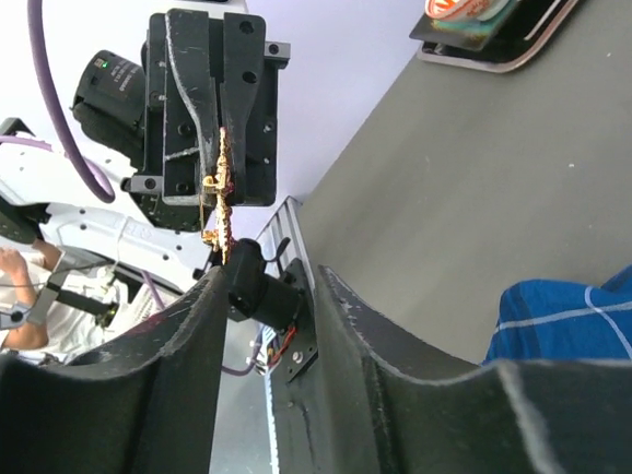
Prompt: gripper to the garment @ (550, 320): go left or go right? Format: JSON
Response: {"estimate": "right"}

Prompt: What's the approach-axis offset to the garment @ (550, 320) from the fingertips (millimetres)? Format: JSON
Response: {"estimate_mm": 35}

